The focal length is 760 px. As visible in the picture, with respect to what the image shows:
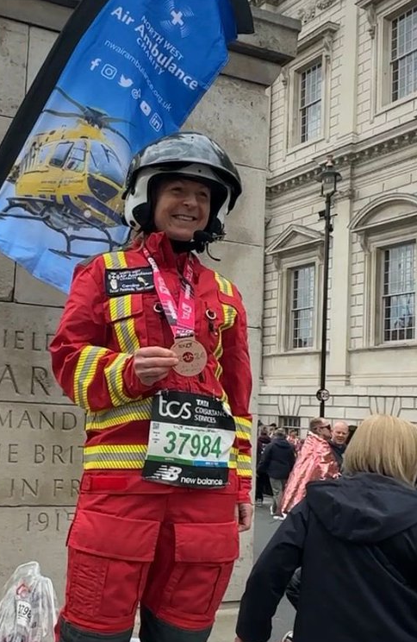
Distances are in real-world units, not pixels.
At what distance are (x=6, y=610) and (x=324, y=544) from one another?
133 cm

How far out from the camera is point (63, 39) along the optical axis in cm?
312

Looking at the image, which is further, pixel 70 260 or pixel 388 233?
pixel 388 233

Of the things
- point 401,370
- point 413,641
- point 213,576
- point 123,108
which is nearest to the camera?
point 213,576

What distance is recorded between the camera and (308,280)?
1136 inches

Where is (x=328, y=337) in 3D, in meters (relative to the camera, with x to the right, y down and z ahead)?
(4.20, 0.61, 26.71)

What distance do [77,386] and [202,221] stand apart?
2.39 feet

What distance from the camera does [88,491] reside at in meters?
2.31

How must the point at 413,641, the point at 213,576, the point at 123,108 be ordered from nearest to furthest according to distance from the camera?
1. the point at 213,576
2. the point at 413,641
3. the point at 123,108

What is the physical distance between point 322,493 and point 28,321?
5.12 ft

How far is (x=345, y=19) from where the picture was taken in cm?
2808

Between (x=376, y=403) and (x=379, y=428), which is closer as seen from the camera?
(x=379, y=428)

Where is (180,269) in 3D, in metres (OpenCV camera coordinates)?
(-0.09, -0.17, 2.57)

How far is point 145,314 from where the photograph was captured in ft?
7.86

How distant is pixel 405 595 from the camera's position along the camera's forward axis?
9.67 feet

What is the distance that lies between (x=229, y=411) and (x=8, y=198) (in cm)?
143

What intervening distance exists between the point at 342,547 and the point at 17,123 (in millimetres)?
2123

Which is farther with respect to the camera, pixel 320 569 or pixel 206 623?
pixel 320 569

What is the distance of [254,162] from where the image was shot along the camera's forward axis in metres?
4.28

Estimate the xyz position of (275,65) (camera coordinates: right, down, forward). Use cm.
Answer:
(37, -141, 439)

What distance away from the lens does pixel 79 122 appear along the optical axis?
3.36 m

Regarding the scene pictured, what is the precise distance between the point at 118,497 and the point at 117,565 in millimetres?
200

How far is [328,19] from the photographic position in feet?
95.1
